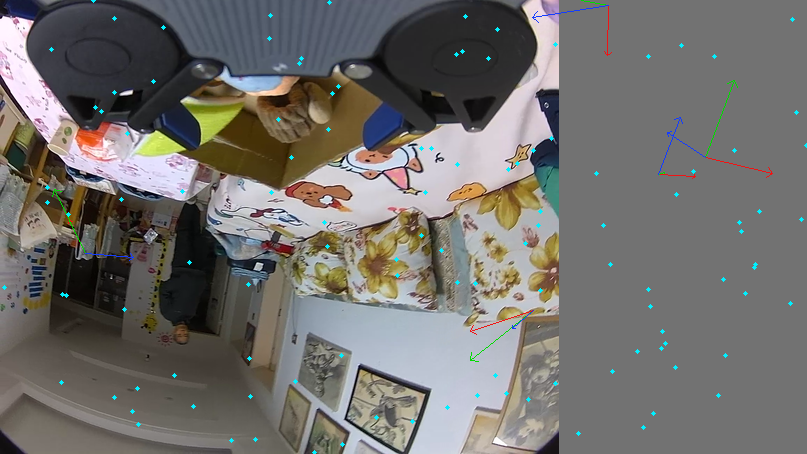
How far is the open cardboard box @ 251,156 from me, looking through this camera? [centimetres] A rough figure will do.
~34 cm
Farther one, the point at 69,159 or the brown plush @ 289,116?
the point at 69,159
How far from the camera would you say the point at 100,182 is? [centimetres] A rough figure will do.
~97 cm
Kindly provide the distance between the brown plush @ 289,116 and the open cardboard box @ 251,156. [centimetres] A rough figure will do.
~10 cm
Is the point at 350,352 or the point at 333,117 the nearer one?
the point at 333,117
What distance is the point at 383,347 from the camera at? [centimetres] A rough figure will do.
~112 cm
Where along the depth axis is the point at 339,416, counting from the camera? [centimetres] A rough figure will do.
~117 cm
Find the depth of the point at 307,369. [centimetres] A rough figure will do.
~165 cm
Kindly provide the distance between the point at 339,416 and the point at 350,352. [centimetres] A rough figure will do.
~44 cm
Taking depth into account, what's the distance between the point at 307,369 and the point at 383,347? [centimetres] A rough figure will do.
~78 cm
